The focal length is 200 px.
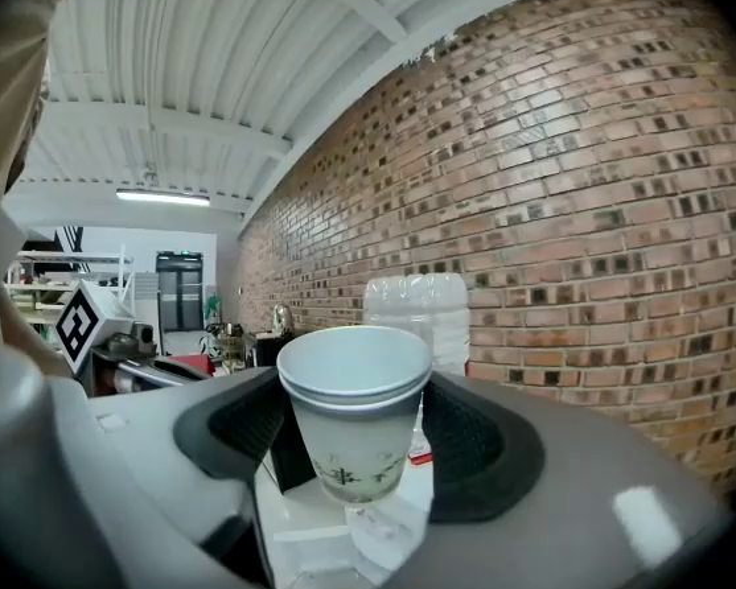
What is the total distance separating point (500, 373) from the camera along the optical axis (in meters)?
0.563

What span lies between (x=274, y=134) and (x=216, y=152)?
0.768 m

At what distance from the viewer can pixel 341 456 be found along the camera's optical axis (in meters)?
0.076

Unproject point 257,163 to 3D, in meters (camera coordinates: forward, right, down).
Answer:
(1.892, -1.329, -1.573)

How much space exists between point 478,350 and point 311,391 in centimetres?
68.2

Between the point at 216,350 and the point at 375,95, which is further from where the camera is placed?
the point at 216,350

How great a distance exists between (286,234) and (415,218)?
1.247 meters

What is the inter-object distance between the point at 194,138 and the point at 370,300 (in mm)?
2458

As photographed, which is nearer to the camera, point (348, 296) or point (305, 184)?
point (348, 296)

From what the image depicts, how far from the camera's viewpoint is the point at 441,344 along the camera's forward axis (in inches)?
14.50

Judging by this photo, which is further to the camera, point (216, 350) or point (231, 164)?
point (216, 350)

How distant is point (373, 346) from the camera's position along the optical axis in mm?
108

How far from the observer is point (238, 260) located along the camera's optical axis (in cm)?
307.8

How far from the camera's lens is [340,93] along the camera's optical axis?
980mm

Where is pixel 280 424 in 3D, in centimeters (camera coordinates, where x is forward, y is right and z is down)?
(8.1, -4.0, 6.2)

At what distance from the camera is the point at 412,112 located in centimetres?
67.3

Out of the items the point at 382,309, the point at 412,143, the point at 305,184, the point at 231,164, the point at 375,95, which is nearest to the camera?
the point at 382,309

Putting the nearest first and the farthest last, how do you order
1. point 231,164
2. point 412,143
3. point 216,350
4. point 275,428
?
point 275,428 → point 412,143 → point 231,164 → point 216,350

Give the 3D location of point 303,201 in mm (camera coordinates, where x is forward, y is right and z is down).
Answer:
(1349, -483, -697)

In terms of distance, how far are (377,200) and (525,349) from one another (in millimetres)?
820

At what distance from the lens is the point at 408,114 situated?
0.689 meters

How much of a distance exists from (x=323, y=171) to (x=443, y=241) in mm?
978

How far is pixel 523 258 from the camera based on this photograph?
0.501 m
